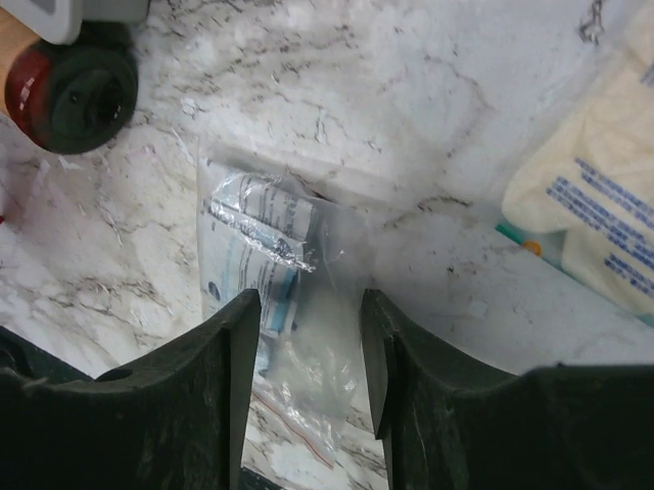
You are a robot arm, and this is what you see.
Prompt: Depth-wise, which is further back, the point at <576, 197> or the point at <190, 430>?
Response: the point at <576, 197>

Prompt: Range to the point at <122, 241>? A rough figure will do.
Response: approximately 213 mm

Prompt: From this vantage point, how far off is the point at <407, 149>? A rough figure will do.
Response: approximately 123 mm

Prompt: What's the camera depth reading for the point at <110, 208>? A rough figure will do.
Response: approximately 206 mm

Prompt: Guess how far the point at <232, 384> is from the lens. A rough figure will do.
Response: approximately 99 mm

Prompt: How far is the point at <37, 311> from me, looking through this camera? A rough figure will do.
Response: approximately 304 mm

